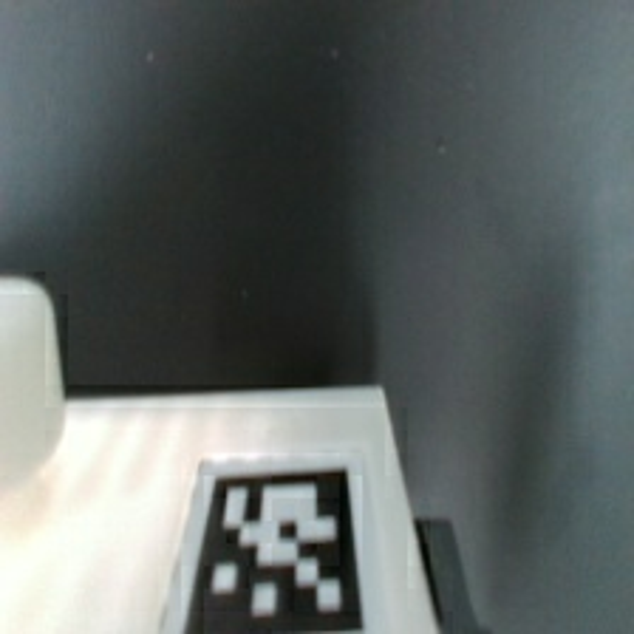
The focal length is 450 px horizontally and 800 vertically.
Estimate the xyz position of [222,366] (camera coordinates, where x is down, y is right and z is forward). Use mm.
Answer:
(6, -21, 93)

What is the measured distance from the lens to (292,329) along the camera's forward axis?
0.304 ft

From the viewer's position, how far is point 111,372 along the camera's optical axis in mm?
93

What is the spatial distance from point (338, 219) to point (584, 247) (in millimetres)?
51

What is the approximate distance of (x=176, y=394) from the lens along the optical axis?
9.4 centimetres

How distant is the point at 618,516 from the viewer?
0.10 m

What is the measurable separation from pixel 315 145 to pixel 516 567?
0.240 feet

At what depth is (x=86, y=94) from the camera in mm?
83

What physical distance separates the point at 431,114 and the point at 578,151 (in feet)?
0.10

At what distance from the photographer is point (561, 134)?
8.7 centimetres

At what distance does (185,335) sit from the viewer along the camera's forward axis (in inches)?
3.62

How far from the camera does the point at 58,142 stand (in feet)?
0.28

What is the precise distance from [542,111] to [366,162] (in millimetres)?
34

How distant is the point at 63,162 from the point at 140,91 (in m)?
0.02

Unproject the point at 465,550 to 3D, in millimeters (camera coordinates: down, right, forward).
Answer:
(31, 34, 105)

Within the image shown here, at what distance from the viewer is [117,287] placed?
0.294 ft

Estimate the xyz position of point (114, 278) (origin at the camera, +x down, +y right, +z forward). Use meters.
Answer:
(-0.004, -0.041, 0.089)

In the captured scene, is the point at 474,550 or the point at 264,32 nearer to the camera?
the point at 264,32
